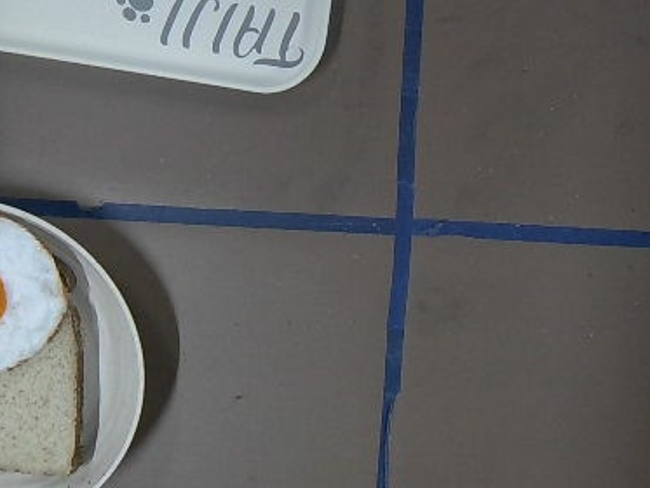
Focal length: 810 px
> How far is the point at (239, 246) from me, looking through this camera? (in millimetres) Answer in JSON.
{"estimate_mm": 484}
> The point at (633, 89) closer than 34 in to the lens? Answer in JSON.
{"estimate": true}
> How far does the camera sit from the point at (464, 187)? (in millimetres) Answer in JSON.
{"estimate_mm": 471}
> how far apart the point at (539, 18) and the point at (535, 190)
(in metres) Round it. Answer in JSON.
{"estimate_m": 0.10}
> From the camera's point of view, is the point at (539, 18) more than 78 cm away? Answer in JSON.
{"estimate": false}
